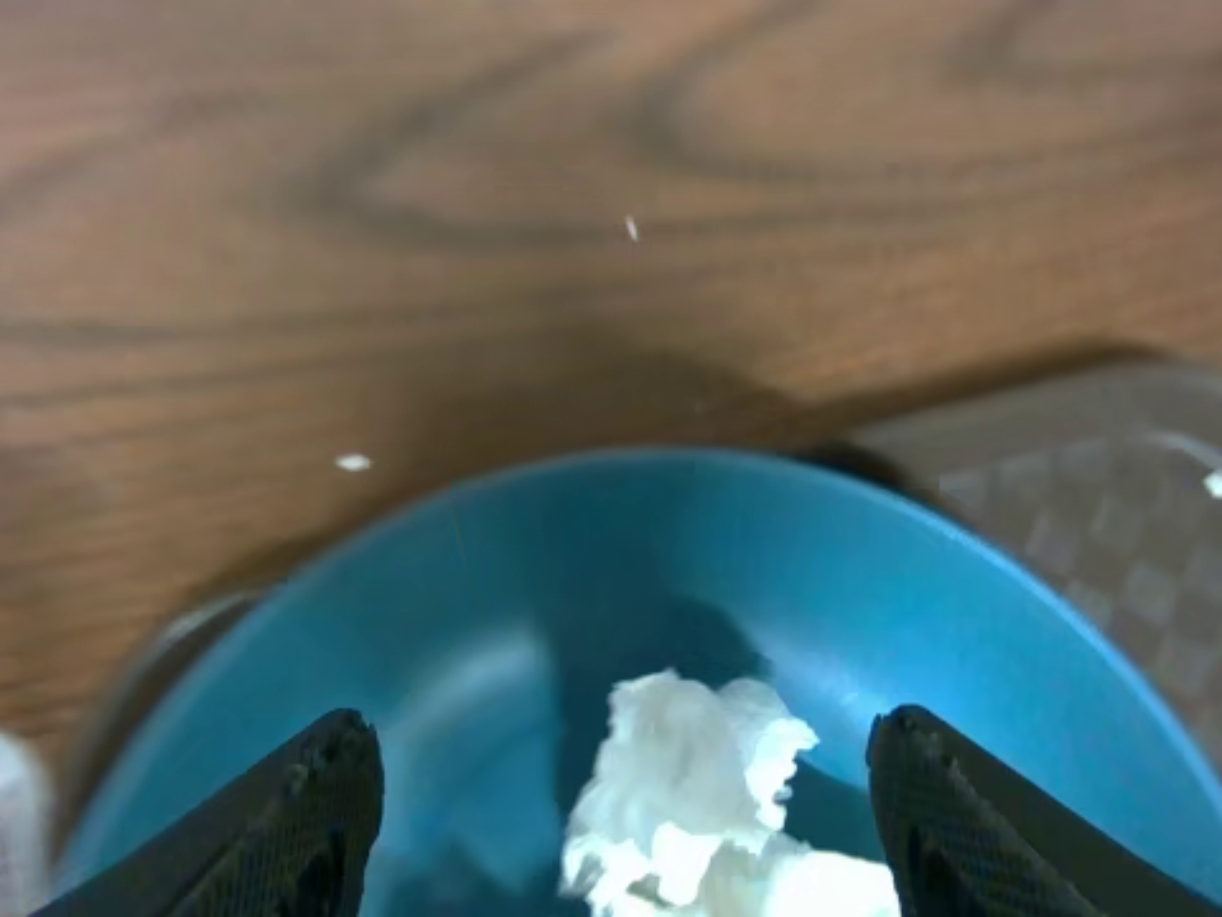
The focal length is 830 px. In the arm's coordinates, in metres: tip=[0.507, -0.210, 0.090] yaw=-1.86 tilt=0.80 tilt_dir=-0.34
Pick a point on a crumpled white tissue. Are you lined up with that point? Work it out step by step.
Crumpled white tissue: at (691, 796)
Where the gripper would land if it went straight down: (592, 751)
Offset right in the picture ≈ 0.017 m
Offset up in the picture ≈ -0.008 m
Picture right, in the arm's axes = (cos(yaw), sin(yaw)) = (cos(-1.86), sin(-1.86)) = (-0.285, -0.958)
Picture up, in the arm's axes = (-sin(yaw), cos(yaw)) = (0.958, -0.285)
Move = offset right * picture right + offset up * picture up = 0.017 * (-0.285, -0.958) + (-0.008) * (0.958, -0.285) = (-0.013, -0.014) m
New position = tip + move = (0.507, -0.210) + (-0.013, -0.014) = (0.494, -0.224) m
Distance to move = sqrt((-0.013)^2 + (-0.014)^2) = 0.019 m
Lined up (within 0.02 m)? 0.019 < 0.02, so yes
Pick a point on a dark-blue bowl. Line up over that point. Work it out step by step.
Dark-blue bowl: at (464, 599)
Where the gripper would land if it went straight down: (592, 751)
Offset right in the picture ≈ -0.028 m
Offset up in the picture ≈ 0.029 m
Picture right, in the arm's axes = (cos(yaw), sin(yaw)) = (cos(-1.86), sin(-1.86)) = (-0.285, -0.958)
Picture up, in the arm's axes = (-sin(yaw), cos(yaw)) = (0.958, -0.285)
Move = offset right * picture right + offset up * picture up = -0.028 * (-0.285, -0.958) + 0.029 * (0.958, -0.285) = (0.036, 0.019) m
New position = tip + move = (0.507, -0.210) + (0.036, 0.019) = (0.543, -0.191) m
Distance to move = sqrt(0.036^2 + 0.019^2) = 0.041 m
Lined up before the move (within 0.02 m)? 0.041 >= 0.02, so no
